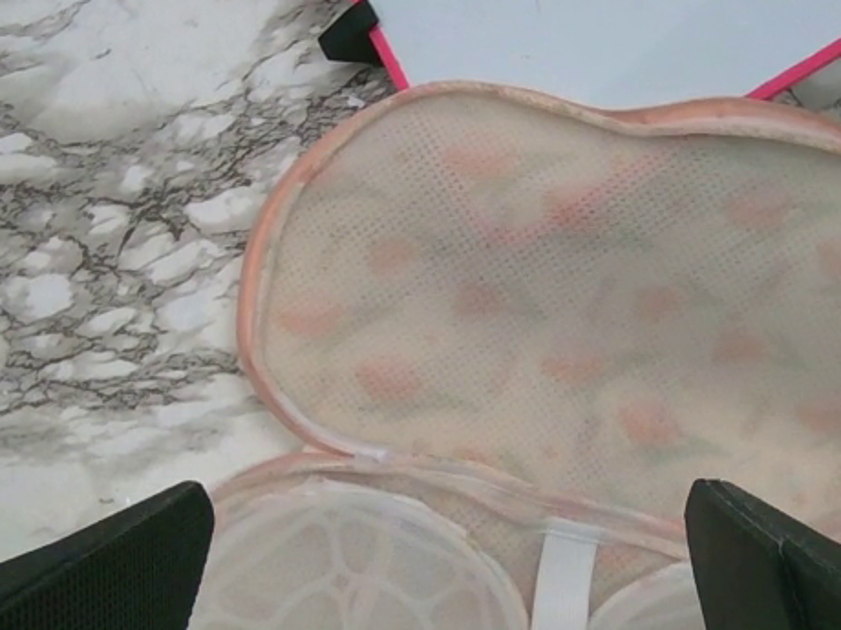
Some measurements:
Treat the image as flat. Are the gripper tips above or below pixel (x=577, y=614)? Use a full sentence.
The gripper tips appear above pixel (x=577, y=614) in the image.
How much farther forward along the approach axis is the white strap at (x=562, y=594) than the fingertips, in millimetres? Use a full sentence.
The axial distance from the jaws to the white strap at (x=562, y=594) is 63 mm.
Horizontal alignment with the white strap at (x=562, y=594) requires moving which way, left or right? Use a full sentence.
To line up with the white strap at (x=562, y=594), the gripper must shift right.
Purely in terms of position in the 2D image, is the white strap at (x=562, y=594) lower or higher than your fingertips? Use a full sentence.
In the 2D image, the white strap at (x=562, y=594) appears lower than the fingertips.
